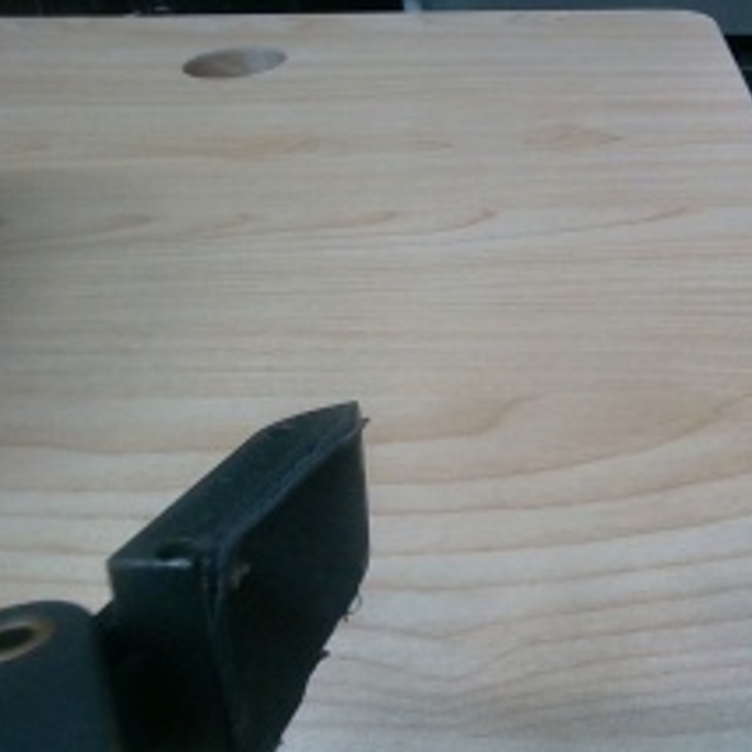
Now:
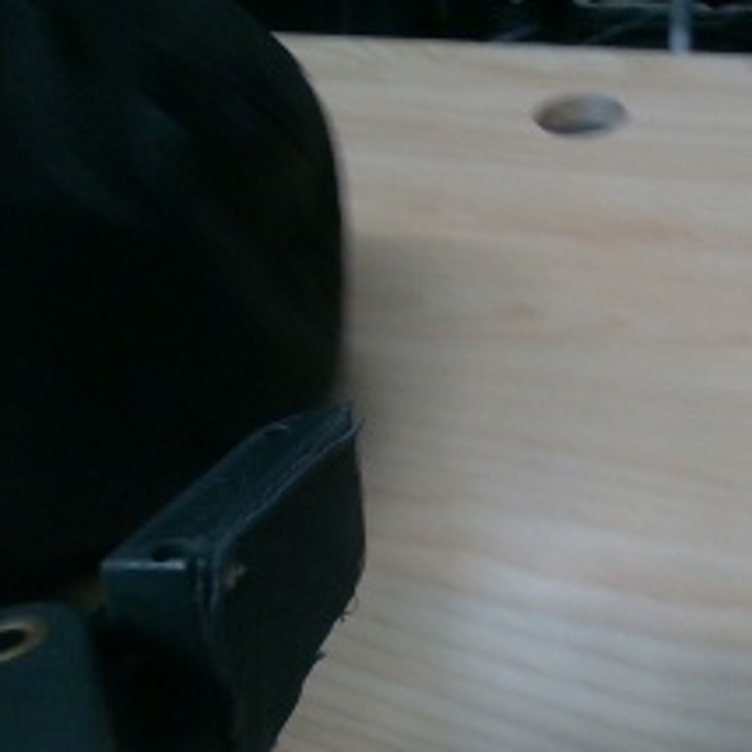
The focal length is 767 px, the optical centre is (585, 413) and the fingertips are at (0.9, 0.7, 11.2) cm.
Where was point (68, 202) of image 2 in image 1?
out of view
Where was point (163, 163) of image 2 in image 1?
out of view
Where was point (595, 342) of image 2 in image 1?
[217, 236]
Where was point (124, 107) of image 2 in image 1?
out of view
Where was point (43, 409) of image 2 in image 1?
out of view
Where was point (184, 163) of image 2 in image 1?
out of view
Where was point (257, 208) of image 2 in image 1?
out of view
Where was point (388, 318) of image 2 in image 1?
out of view
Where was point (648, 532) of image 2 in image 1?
[257, 391]
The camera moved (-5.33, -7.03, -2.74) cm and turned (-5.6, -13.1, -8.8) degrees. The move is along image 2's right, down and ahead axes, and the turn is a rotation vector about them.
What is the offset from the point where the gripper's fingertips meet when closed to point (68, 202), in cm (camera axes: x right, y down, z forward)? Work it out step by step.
In image 1: out of view, so can't triangulate
Depth by eye ≈ 14.4 cm
Right of the camera = (x - centre x) * depth / focal length = (68 - 585) * 14.4 / 767 = -9.7 cm
Down from the camera = (y - centre y) * depth / focal length = (202 - 413) * 14.4 / 767 = -4.0 cm
Offset = (right, down, depth) - fingertips = (-9.7, -4.0, 14.4) - (0.9, 0.7, 11.2) = (-10.6, -4.7, 3.2) cm
Between the fingers? no
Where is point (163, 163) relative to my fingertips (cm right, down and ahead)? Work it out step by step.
In image 1: out of view, so can't triangulate
Depth by eye ≈ 15.9 cm
Right of the camera = (x - centre x) * depth / focal length = (163 - 585) * 15.9 / 767 = -8.7 cm
Down from the camera = (y - centre y) * depth / focal length = (163 - 413) * 15.9 / 767 = -5.2 cm
Offset = (right, down, depth) - fingertips = (-8.7, -5.2, 15.9) - (0.9, 0.7, 11.2) = (-9.6, -5.9, 4.7) cm
Between the fingers? no
